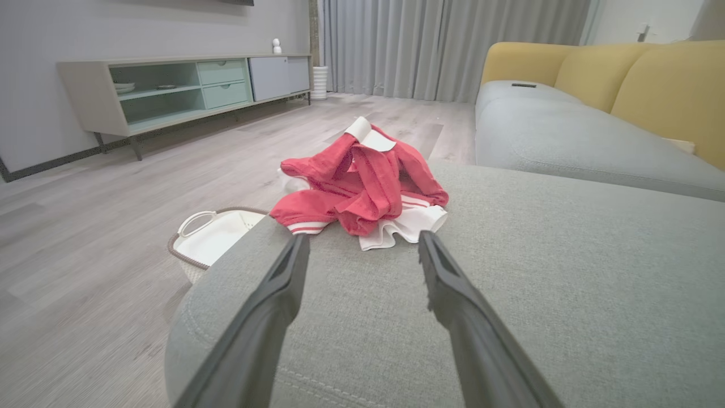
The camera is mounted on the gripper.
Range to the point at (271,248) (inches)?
Roughly 12.4 in.
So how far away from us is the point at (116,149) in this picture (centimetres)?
Somewhere near 170.0 cm.
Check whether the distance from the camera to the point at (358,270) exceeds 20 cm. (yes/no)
yes
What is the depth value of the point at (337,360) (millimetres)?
It's about 212 mm away.
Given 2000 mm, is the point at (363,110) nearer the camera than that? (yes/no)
no
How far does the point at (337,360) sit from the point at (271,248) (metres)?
Somewhere around 0.152 m.
